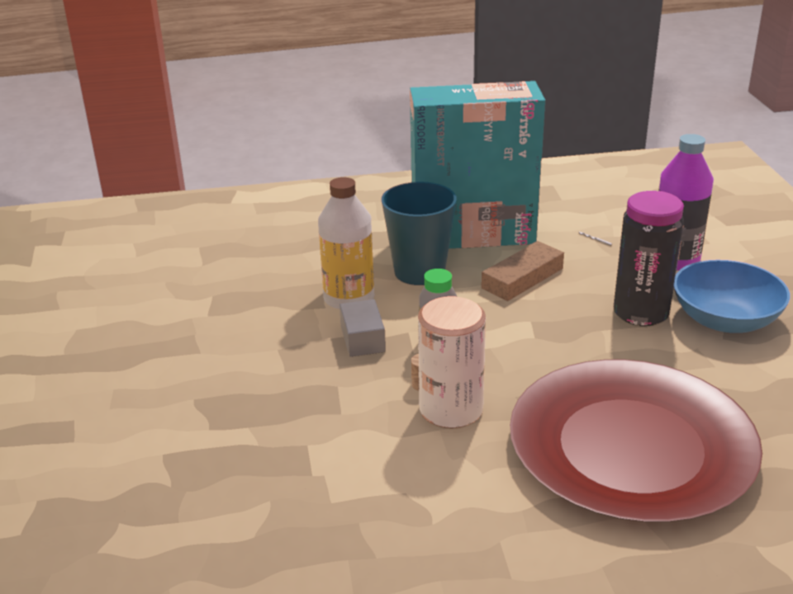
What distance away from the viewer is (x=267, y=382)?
1.09m

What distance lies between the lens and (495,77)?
2.63 m

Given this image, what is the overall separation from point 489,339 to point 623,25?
5.634 ft

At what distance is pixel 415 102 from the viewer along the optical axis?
4.009 feet

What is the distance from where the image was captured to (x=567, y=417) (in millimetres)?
1020

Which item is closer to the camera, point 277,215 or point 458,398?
point 458,398

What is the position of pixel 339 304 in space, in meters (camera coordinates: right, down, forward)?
(-0.065, 0.009, 1.157)

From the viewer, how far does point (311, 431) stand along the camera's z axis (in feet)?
3.34

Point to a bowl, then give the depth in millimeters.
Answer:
(730, 294), 1199 millimeters

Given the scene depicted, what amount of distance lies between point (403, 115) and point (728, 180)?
2.49 metres

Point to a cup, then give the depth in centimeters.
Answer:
(418, 233), 119.7 centimeters

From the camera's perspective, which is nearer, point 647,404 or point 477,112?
point 647,404

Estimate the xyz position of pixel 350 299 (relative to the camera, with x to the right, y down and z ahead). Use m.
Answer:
(-0.055, 0.003, 1.199)

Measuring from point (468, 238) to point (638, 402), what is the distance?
0.37 metres

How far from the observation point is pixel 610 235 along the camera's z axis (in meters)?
1.34

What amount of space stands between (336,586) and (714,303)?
0.60 metres

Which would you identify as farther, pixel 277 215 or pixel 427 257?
pixel 277 215

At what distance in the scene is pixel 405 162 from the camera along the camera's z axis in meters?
3.50

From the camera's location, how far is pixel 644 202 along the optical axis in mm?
1104
